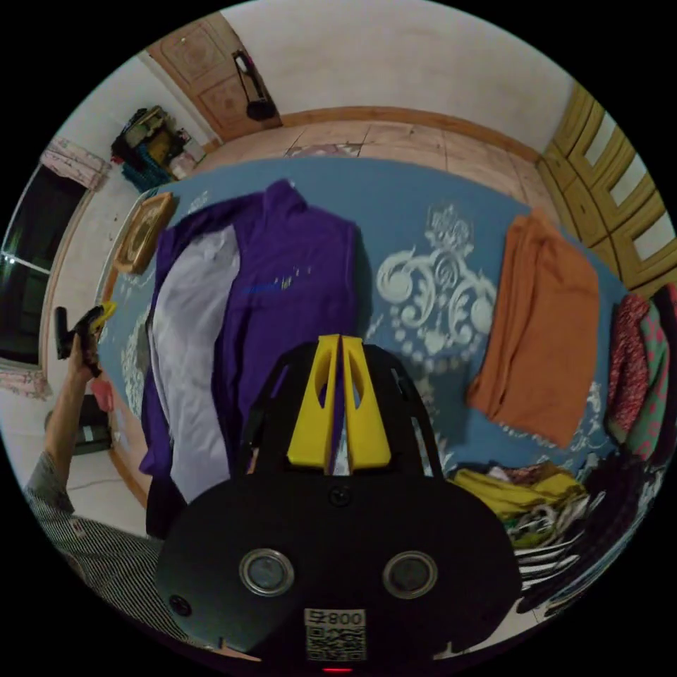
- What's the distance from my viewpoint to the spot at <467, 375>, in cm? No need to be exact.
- 29 centimeters
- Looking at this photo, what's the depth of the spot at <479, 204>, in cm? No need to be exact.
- 31 centimeters
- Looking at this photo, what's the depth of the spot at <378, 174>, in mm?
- 357 millimeters
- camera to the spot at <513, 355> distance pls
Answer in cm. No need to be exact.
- 26 centimeters
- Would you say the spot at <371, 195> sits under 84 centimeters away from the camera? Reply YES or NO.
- YES
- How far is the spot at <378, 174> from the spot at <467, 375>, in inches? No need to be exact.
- 19 inches
